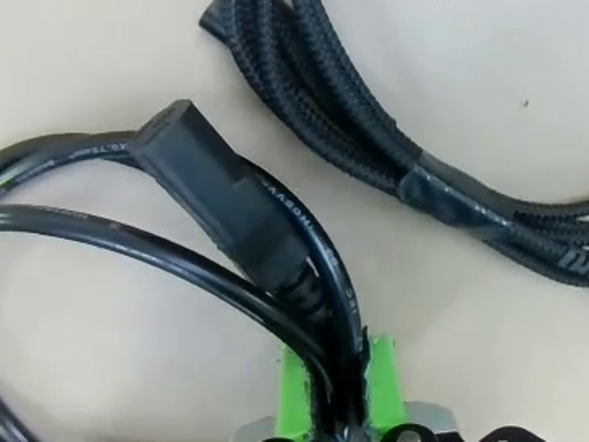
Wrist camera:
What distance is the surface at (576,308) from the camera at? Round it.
16 centimeters
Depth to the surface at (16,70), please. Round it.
16 centimeters
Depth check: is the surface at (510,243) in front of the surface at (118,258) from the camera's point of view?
yep
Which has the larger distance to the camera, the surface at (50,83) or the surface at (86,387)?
the surface at (86,387)
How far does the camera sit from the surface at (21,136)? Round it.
17 centimeters
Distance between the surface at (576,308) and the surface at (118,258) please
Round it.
14 centimeters
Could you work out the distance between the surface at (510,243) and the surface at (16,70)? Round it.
15 centimeters
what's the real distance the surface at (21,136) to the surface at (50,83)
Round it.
2 centimeters
